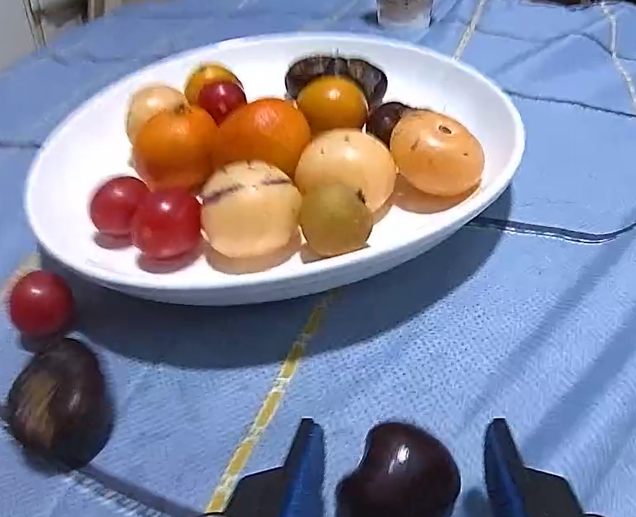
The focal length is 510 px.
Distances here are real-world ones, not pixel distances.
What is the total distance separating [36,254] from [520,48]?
0.429 meters

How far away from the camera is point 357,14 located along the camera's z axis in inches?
20.47

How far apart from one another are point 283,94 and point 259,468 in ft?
0.826

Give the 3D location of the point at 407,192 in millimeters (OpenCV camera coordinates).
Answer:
(41, -31, 233)

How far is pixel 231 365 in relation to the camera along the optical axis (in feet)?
0.595

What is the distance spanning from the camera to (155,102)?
26.2 cm

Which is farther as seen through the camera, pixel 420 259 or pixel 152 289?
pixel 420 259

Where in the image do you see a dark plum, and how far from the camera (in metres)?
[398,485], 0.107 metres

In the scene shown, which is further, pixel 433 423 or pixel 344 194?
pixel 344 194

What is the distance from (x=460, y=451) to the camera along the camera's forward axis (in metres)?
0.143

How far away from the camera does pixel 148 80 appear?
1.045ft

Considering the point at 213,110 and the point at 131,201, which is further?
the point at 213,110

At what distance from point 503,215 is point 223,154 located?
0.135 m

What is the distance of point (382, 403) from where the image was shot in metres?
0.162

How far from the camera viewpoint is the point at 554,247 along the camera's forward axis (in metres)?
0.211

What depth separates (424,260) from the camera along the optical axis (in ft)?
0.698

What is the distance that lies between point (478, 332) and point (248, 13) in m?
0.526

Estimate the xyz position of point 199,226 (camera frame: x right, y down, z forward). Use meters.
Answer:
(-0.049, -0.014, 0.205)
